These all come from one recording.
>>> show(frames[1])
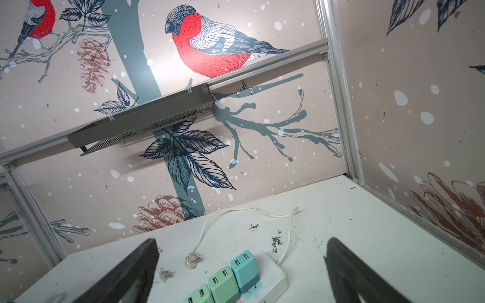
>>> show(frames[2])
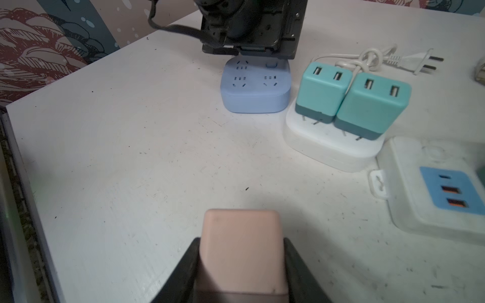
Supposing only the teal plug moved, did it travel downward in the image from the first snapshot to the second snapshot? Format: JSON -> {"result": "no"}
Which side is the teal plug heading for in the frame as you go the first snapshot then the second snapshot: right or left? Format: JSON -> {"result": "right"}
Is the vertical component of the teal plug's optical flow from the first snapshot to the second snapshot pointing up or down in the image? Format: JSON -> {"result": "up"}
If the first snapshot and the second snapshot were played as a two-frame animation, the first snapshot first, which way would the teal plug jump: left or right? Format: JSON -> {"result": "right"}
